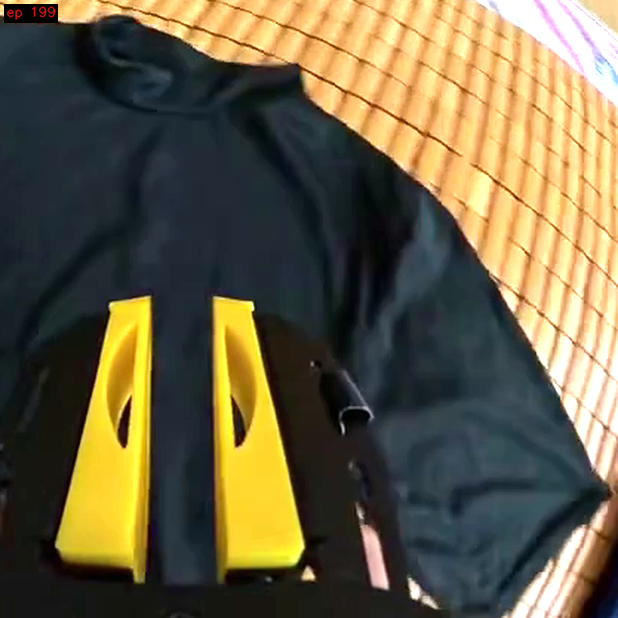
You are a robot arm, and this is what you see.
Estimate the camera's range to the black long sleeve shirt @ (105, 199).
311 millimetres

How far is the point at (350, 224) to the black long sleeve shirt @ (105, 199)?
210 millimetres

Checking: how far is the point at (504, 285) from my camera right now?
395 millimetres

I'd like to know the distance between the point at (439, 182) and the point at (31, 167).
385 millimetres

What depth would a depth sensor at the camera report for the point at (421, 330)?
357 millimetres

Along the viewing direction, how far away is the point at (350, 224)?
351 millimetres

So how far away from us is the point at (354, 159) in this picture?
361 millimetres

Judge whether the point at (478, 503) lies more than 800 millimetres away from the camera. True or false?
false

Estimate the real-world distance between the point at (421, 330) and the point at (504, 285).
111 millimetres

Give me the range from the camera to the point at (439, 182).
394 millimetres

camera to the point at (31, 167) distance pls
296 millimetres

